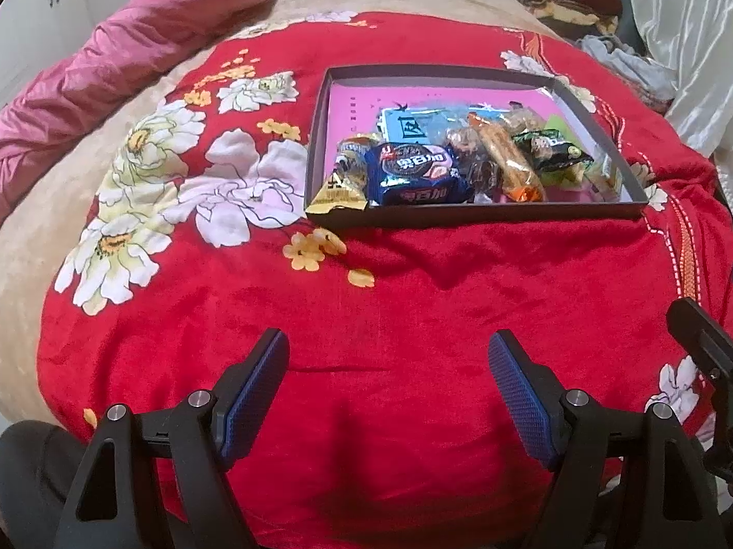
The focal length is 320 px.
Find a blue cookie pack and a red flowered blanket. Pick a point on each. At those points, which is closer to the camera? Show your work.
Blue cookie pack: at (405, 173), depth ≈ 20.5 cm
Red flowered blanket: at (388, 443), depth ≈ 15.2 cm
Compare the depths: 15.2 < 20.5
Closer: red flowered blanket
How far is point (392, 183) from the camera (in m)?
0.20
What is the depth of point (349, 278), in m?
0.21
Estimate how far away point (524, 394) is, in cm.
8.0
